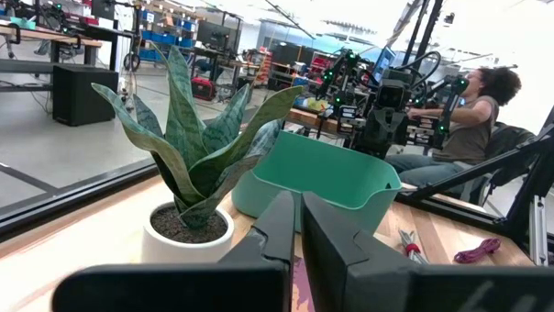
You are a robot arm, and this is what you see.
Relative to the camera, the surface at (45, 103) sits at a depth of 330.6 centimetres.
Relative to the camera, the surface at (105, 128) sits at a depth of 313.1 centimetres.
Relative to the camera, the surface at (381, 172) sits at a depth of 56.6 centimetres.
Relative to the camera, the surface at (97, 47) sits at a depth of 349.3 centimetres.
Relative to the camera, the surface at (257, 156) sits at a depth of 28.2 centimetres.
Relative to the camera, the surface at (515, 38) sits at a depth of 405.7 centimetres.
